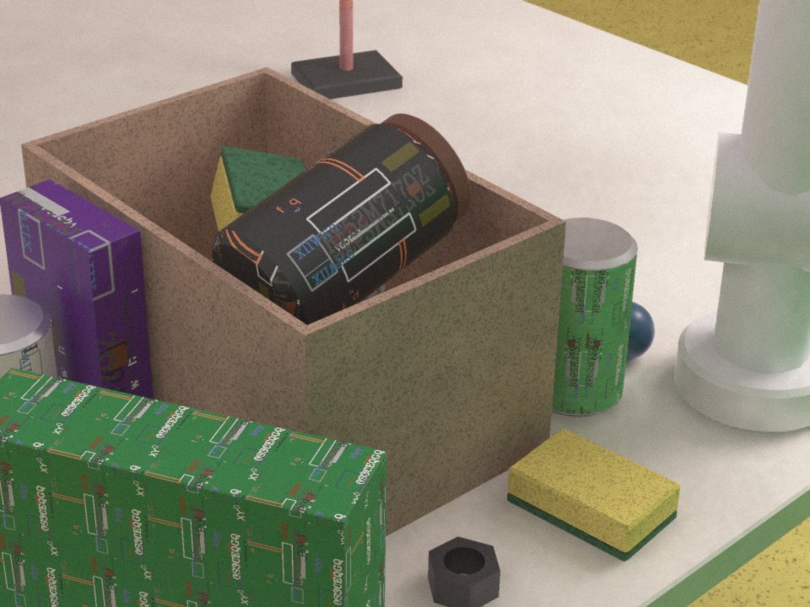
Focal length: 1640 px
Say the depth of the spot at (571, 56). I need it in cm.

Roughly 163.6 cm from the viewpoint.

The spot at (143, 179) nearer to the lens than the nut located at (463, 562)? Return a boolean.

False

Depth reading at the spot at (386, 55)? I need it in cm.

It's about 163.2 cm away.

What's the depth to the can located at (593, 317)? I need it in cm.

Its depth is about 106.2 cm.

farther from camera: the spot at (2, 432) or the sponge located at (593, 493)?

That would be the sponge located at (593, 493).

Work out how far the spot at (103, 375) is from the camera's viewpoint. I need it in cm.

Estimated at 99.6 cm.

In this image, which is closer: the spot at (168, 226) or the jar located at (348, 219)?

the jar located at (348, 219)

Could you estimate how far the spot at (529, 528) is from the camera? I need it in cm.

Estimated at 100.6 cm.

